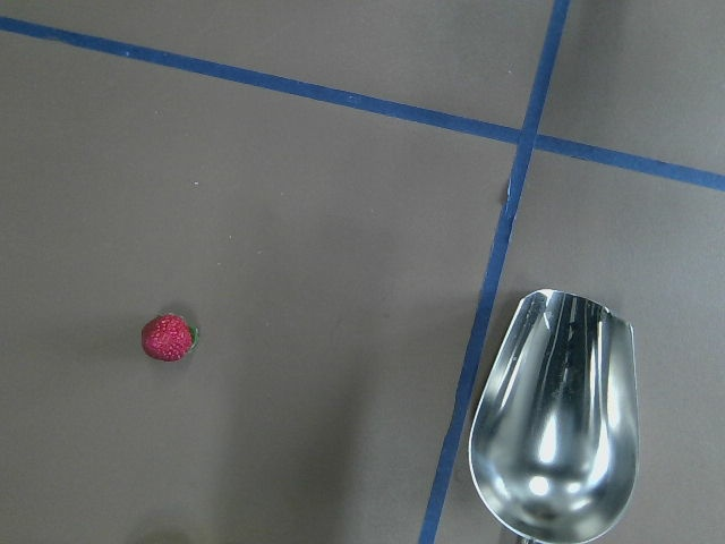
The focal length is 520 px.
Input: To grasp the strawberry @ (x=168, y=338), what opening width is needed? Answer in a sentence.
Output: To grasp the strawberry @ (x=168, y=338), the gripper must open about 3.5 cm.
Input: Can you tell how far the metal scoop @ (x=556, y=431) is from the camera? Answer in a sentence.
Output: Measured from the camera, the metal scoop @ (x=556, y=431) is 32.7 cm away.
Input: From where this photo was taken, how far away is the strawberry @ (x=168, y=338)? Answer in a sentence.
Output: From where the picture was taken, the strawberry @ (x=168, y=338) is about 34.1 cm away.
